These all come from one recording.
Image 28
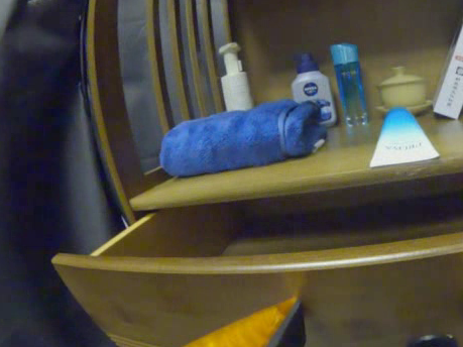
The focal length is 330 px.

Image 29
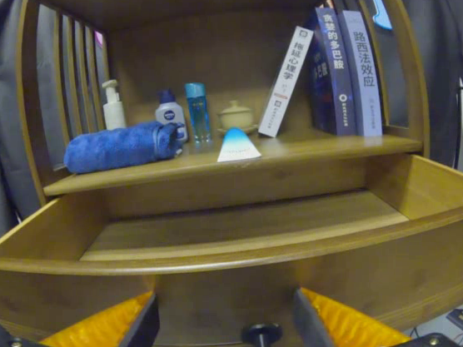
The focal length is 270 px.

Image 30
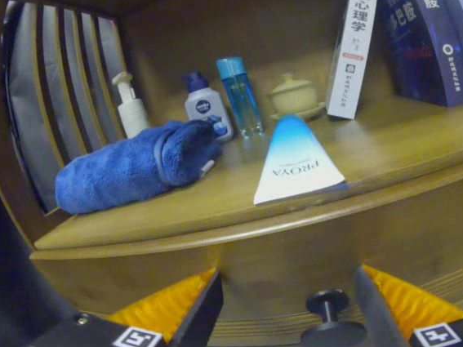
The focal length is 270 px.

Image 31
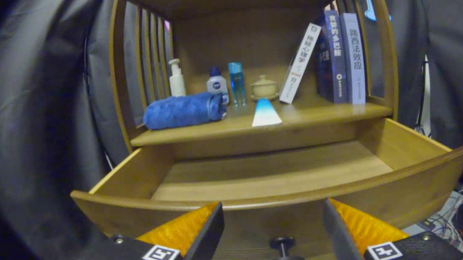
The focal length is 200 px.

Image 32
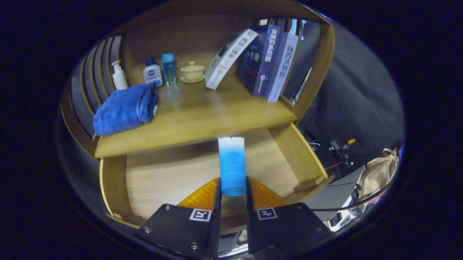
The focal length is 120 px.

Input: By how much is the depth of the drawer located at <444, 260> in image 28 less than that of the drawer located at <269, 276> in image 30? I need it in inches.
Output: 1.2 inches
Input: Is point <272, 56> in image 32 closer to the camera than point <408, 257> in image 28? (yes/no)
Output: no
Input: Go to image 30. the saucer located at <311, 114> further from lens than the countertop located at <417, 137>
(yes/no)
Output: yes
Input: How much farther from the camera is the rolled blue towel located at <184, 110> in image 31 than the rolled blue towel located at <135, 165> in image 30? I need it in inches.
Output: 6.9 inches
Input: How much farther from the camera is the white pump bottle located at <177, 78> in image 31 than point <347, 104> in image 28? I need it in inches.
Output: 3.9 inches
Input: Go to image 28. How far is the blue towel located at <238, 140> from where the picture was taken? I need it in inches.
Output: 12.7 inches
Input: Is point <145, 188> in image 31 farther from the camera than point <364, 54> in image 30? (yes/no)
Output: yes
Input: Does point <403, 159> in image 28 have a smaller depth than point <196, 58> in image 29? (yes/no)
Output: yes
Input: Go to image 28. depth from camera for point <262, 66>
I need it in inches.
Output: 23.0 inches
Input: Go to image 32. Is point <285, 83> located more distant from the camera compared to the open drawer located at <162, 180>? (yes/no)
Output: yes
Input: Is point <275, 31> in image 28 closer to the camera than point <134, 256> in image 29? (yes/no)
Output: no
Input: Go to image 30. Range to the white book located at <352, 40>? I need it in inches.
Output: 9.7 inches
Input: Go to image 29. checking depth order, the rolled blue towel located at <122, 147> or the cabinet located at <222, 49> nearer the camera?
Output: the rolled blue towel
